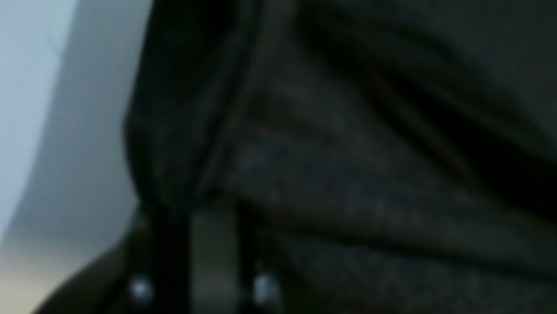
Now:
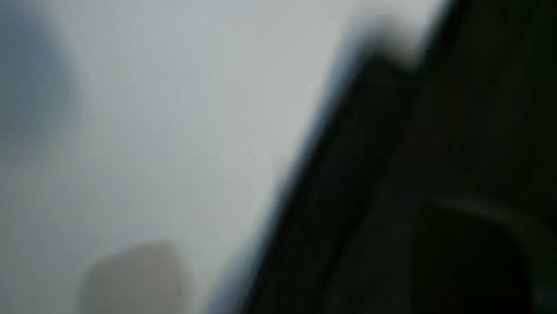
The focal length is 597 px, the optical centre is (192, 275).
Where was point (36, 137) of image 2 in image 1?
out of view
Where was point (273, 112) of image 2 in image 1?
out of view
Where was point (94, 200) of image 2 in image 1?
out of view
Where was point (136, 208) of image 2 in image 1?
out of view
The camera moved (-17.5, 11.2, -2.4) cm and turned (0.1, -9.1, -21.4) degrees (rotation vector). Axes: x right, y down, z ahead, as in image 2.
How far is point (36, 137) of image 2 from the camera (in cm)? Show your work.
In image 1: out of view, so can't triangulate
Depth ≈ 19.9 cm
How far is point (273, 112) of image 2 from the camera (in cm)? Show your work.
In image 1: out of view, so can't triangulate
Depth ≈ 19.8 cm
